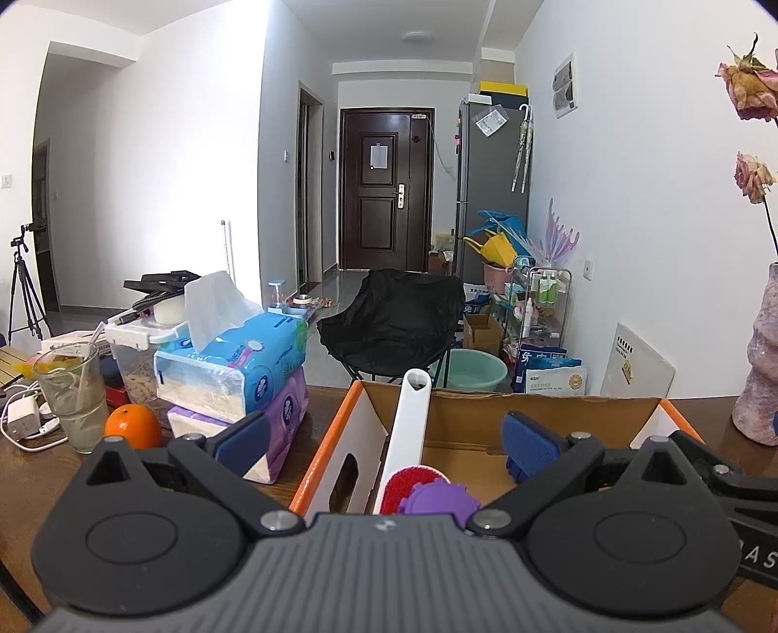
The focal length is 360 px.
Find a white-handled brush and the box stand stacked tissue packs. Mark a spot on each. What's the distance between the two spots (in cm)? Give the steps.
White-handled brush: pixel (411, 429), depth: about 28.1 cm
Box stand stacked tissue packs: pixel (234, 370), depth: about 26.1 cm
Difference in the image plane: about 14.5 cm
Depth difference = 28.1 - 26.1 = 2.0 cm
Total distance = sqrt(difference in the image plane^2 + depth difference^2) = sqrt(14.5^2 + 2.0^2) = 14.6 cm
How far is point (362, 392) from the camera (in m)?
0.335
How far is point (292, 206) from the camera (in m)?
3.098
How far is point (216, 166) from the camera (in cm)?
226.6
